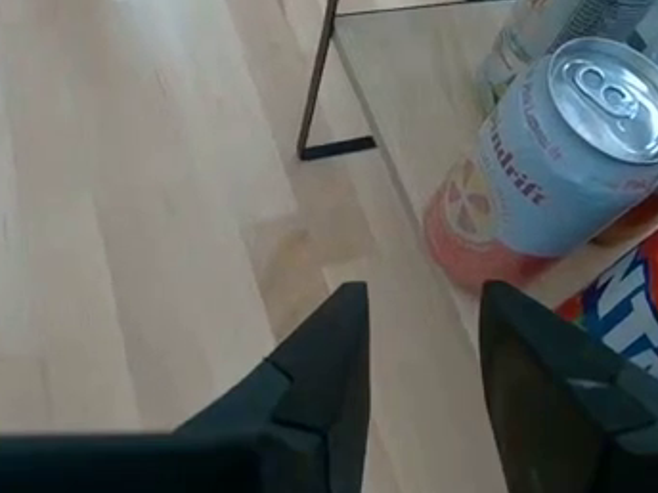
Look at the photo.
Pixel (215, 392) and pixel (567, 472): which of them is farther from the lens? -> pixel (215, 392)
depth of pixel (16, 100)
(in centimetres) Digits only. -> 47.7
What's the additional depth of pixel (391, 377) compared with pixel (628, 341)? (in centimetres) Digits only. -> 22.4
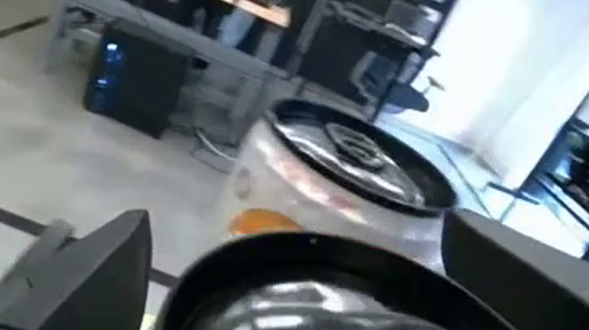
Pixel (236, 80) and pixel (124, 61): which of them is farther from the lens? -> pixel (236, 80)
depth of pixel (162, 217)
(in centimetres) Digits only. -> 214.7
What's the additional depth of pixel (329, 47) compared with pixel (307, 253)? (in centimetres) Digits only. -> 337.2
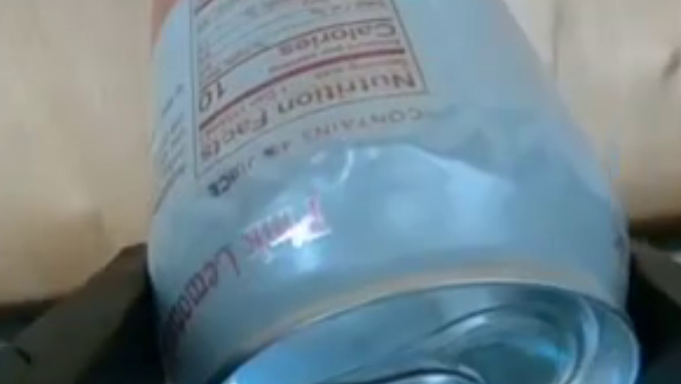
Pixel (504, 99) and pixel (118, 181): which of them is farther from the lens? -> pixel (118, 181)
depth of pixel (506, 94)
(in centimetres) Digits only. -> 9.2
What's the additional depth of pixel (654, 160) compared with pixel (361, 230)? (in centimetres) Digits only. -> 15.9
